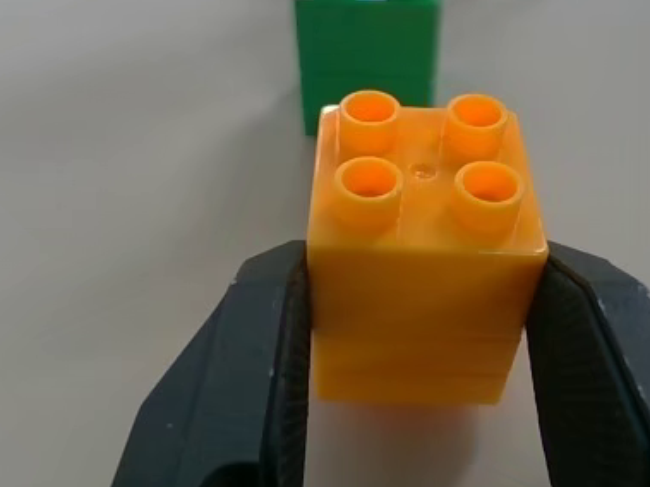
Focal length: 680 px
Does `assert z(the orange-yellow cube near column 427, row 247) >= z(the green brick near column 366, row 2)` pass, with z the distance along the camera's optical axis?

no

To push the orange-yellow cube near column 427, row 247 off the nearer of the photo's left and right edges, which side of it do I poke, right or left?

left

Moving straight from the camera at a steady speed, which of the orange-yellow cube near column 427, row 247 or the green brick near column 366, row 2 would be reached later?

the green brick

